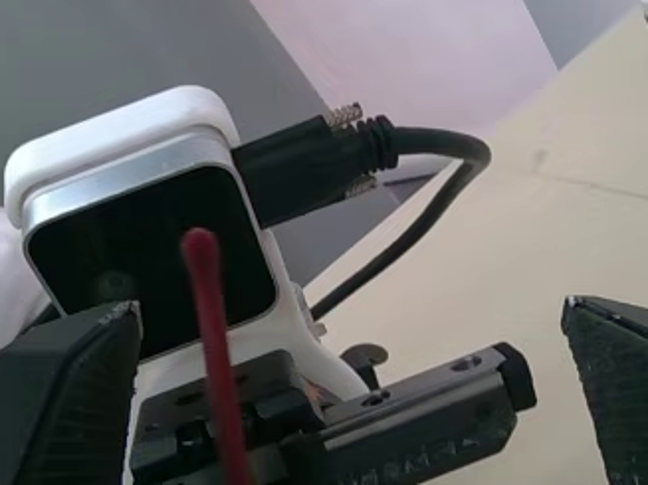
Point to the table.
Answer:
(611, 268)

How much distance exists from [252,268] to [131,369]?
55 mm

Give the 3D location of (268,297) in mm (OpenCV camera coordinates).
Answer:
(-11, 11, 157)

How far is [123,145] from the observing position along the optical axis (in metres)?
0.141

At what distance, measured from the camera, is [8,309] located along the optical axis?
3.461ft

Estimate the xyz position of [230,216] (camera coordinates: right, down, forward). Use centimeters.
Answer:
(-1.7, -0.5, 14.4)

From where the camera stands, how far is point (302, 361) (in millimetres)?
166

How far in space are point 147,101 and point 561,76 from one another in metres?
0.630

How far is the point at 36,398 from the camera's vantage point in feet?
0.231

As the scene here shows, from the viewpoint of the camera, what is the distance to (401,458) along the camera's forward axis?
0.141 m

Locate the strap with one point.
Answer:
(224,448)

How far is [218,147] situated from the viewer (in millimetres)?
142

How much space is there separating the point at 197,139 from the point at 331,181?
0.097 ft

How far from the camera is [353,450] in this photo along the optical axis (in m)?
0.139

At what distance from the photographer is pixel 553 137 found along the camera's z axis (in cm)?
62.3
